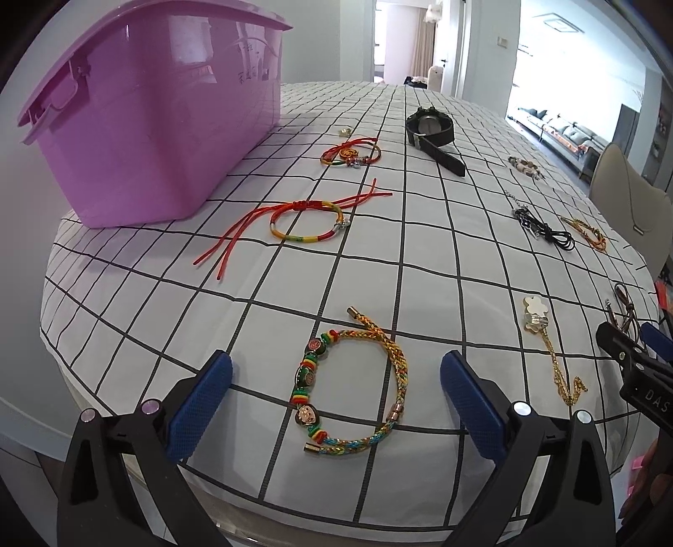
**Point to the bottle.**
Not in frame

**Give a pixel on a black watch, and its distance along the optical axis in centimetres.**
x=433, y=131, 30.1 centimetres

